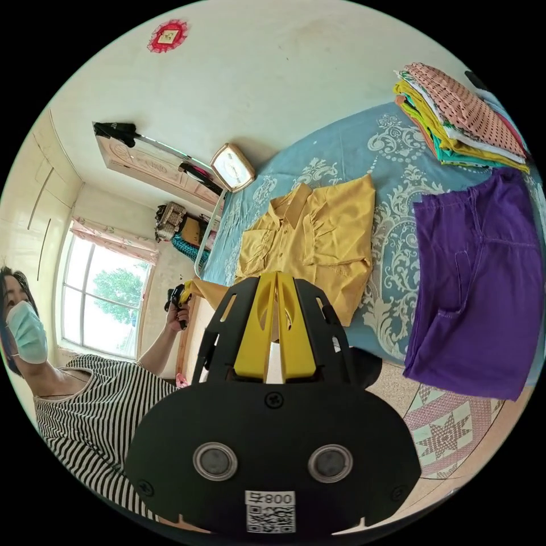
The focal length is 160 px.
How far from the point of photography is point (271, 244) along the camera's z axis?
0.67 m

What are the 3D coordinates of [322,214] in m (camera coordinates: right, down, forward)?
(0.157, -0.212, 0.489)

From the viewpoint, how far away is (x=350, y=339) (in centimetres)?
33.2

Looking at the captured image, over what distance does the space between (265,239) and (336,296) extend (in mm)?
443

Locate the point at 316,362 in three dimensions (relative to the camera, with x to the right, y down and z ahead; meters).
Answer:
(0.018, 0.036, 0.062)

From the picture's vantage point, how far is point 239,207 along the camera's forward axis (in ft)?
3.62

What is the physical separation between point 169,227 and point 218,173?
1.42m

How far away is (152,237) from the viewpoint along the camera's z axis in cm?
250.9

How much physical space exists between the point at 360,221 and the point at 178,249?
3231mm

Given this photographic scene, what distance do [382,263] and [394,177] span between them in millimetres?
266

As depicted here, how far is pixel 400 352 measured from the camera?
9.48 inches

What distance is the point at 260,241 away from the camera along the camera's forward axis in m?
0.73

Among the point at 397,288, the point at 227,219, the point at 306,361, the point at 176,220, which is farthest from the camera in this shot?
the point at 176,220

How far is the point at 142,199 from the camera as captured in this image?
2.10 metres

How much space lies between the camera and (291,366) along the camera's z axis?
6.1 cm

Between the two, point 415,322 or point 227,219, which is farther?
point 227,219

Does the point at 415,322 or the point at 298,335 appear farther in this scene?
the point at 415,322

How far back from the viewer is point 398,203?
1.013 feet

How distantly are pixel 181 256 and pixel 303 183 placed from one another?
3140mm

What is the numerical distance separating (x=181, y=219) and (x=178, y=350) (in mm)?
2795

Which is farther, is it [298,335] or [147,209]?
[147,209]

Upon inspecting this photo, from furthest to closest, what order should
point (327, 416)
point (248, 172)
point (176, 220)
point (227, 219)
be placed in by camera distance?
point (176, 220) > point (227, 219) > point (248, 172) > point (327, 416)

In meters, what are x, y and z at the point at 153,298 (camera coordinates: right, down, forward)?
(-2.443, 0.406, 2.646)
